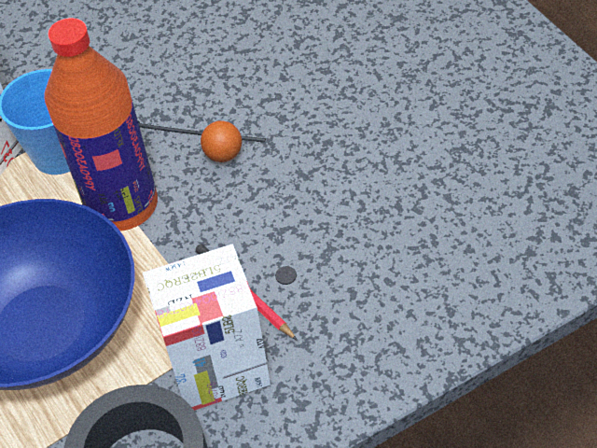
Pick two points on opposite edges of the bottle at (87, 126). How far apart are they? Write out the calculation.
Real size ≈ 6.8 cm
Edge pixels: (57, 137), (134, 111)
Size in the image = √((134 - 57)² + (137 - 111)²) = 81 px
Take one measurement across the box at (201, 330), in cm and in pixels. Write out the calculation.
Real size ≈ 7.1 cm
Edge pixels: (165, 342), (257, 313)
Size in the image = √((257 - 165)² + (342 - 313)²) = 96 px
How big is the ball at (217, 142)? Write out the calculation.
Real size ≈ 3.9 cm
Edge pixels: (202, 150), (239, 132)
Size in the image = √((239 - 202)² + (150 - 132)²) = 41 px
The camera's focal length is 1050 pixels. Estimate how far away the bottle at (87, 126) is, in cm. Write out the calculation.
Depth = focal length × real size / size in the image = 1050 × 6.8 / 81 = 88.1 cm
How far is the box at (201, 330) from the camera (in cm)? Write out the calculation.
Depth = focal length × real size / size in the image = 1050 × 7.1 / 96 = 77.7 cm
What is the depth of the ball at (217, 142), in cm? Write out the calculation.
Depth = focal length × real size / size in the image = 1050 × 3.9 / 41 = 99.9 cm
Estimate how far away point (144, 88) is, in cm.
109.2
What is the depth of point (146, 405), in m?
0.821
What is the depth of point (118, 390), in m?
0.824
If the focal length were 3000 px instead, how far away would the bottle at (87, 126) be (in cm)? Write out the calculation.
Depth = focal length × real size / size in the image = 3000 × 6.8 / 81 = 251.9 cm
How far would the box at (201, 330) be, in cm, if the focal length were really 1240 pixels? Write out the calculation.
Depth = focal length × real size / size in the image = 1240 × 7.1 / 96 = 91.7 cm
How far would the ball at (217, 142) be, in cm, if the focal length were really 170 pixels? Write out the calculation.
Depth = focal length × real size / size in the image = 170 × 3.9 / 41 = 16.2 cm
